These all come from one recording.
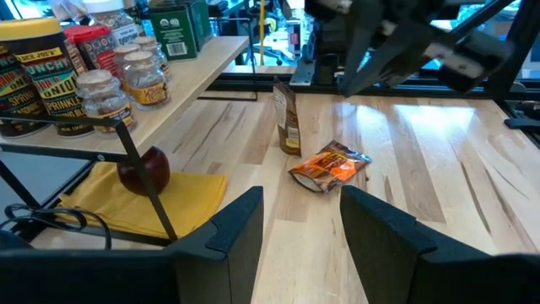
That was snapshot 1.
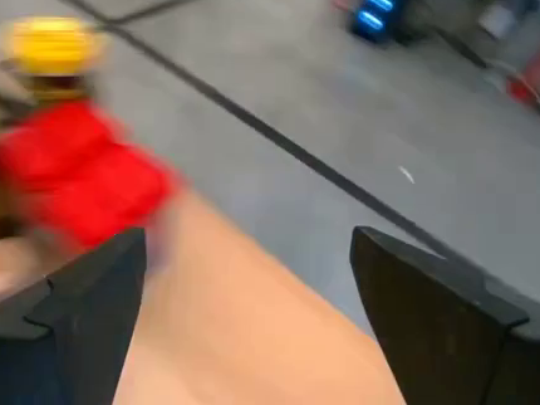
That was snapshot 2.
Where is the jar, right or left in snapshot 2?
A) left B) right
A
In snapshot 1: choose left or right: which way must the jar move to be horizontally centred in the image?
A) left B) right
B
